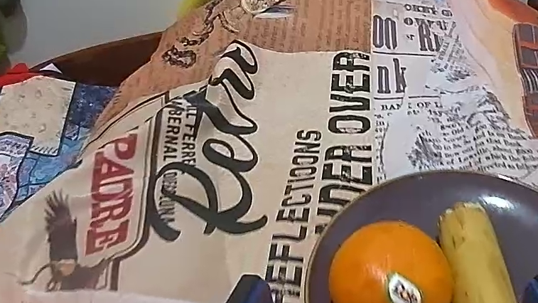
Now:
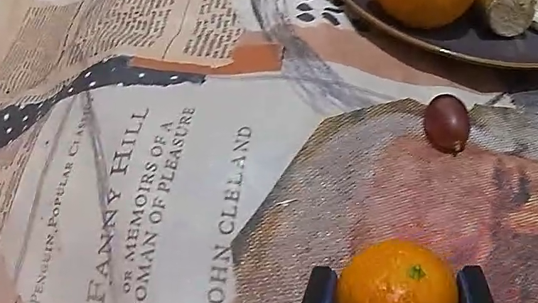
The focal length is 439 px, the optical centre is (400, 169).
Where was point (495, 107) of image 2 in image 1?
out of view
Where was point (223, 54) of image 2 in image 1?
out of view
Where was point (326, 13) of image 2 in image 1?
out of view
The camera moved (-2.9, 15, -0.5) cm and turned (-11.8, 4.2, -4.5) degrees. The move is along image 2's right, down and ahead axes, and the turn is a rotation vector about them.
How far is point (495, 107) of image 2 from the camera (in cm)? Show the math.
Match in image 1: out of view, so can't triangulate
Depth ≈ 21.9 cm
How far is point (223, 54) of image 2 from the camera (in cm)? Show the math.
Match in image 1: out of view, so can't triangulate
Depth ≈ 20.0 cm
